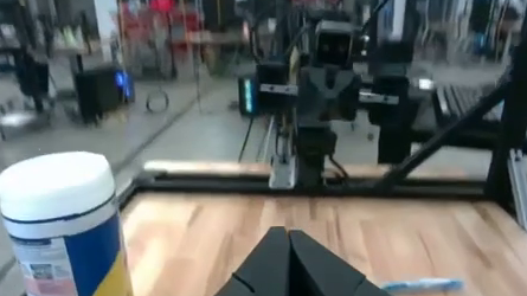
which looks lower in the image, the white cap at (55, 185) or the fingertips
In the image, the fingertips appear lower than the white cap at (55, 185).
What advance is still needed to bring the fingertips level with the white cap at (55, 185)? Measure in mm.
Close to 235mm.
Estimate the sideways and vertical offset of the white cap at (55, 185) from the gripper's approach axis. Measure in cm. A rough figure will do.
You'd move 19cm to the left and 7cm down.
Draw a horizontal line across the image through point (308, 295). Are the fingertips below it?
No.
